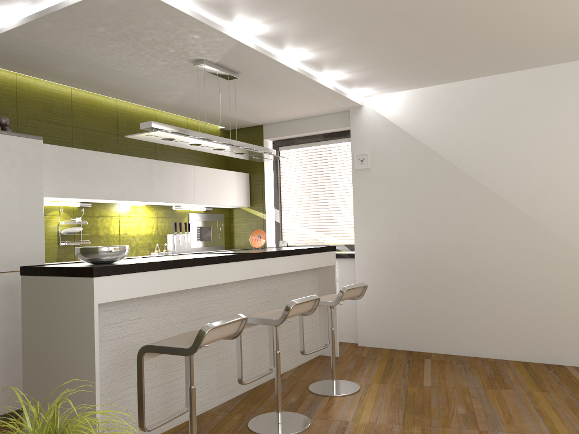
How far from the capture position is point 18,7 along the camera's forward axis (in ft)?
10.3

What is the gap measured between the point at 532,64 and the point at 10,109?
4576 millimetres

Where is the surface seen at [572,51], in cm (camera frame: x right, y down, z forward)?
(242, -141, 428)

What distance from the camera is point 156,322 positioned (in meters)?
3.28

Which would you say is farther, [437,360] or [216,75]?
[437,360]

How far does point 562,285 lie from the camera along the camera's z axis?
15.0 ft

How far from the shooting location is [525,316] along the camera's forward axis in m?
4.72

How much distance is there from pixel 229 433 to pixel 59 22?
2.85 meters

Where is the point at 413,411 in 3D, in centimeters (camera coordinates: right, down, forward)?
(87, 137, 353)

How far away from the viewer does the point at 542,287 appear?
183 inches

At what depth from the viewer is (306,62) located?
4343mm

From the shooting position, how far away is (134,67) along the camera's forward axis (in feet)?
13.4

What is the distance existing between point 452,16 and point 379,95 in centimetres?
199

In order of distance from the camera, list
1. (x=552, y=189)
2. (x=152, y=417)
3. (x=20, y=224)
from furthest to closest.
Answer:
(x=552, y=189) → (x=20, y=224) → (x=152, y=417)

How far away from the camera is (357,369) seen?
15.2 feet

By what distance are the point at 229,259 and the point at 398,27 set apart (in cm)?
209

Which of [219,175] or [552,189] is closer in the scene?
[552,189]

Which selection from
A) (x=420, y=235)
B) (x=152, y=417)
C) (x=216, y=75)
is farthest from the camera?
(x=420, y=235)

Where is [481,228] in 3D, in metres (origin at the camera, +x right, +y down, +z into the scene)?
(1.89, 0.11, 4.93)

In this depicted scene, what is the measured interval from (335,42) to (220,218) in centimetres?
313

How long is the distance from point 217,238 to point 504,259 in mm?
3362

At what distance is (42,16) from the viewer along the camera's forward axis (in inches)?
122

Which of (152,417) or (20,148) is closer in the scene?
(152,417)
